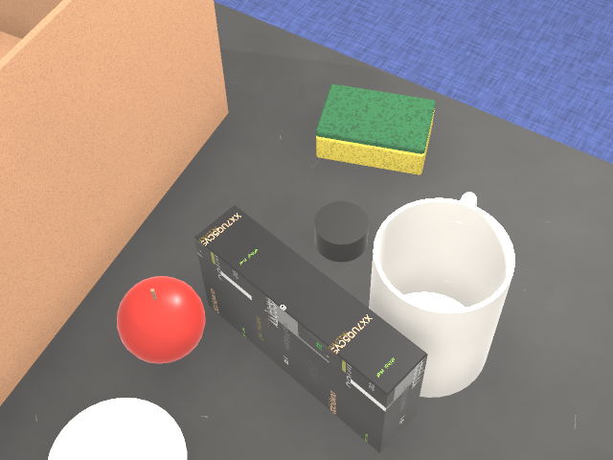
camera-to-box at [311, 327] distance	20.2 inches
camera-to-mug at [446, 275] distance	23.7 inches
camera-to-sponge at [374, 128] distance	26.9 inches
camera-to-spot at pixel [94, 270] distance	24.8 inches
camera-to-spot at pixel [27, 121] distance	19.5 inches
